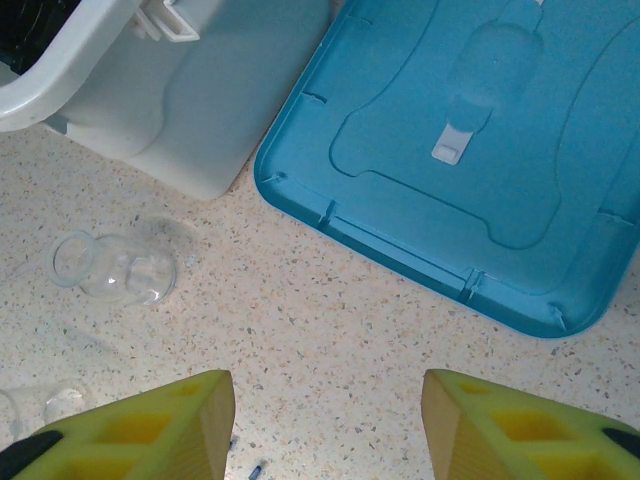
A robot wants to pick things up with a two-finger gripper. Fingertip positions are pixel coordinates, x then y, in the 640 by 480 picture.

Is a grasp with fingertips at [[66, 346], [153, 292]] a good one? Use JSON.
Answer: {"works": false, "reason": "slips"}

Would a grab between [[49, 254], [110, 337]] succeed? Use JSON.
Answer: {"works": false, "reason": "slips"}

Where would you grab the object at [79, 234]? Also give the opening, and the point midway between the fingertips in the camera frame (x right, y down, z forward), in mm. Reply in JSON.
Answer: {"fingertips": [[82, 319], [100, 220]], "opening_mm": 67, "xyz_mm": [-152, 16, 257]}

